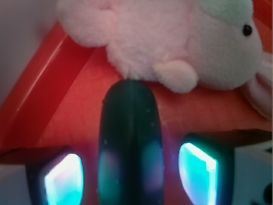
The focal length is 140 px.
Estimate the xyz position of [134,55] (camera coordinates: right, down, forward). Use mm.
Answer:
(2, -18, 52)

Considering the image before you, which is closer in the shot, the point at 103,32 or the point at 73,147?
the point at 103,32

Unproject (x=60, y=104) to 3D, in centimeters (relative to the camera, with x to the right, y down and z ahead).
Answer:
(-3.8, 0.0, 7.7)

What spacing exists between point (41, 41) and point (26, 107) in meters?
0.033

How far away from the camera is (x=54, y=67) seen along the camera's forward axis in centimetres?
6.7

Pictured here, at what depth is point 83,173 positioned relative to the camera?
0.068m

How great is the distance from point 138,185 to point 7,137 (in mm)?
64

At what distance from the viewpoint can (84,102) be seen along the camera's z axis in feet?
0.249

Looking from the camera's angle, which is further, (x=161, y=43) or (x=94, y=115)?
(x=94, y=115)

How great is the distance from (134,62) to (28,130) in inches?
2.48

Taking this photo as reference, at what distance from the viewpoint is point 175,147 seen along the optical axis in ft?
0.219

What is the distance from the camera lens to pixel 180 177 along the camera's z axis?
0.064m

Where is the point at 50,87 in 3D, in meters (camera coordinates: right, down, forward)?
(-0.040, -0.008, 0.070)

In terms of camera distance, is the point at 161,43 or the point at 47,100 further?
the point at 47,100

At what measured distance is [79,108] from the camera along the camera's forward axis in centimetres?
7.6

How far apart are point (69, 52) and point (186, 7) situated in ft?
0.183

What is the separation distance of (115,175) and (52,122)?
5.0 cm

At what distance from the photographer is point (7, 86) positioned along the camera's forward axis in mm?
62

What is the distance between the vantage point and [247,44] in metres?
0.042

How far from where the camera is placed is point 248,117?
0.216 feet

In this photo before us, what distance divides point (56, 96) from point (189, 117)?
2.76 inches
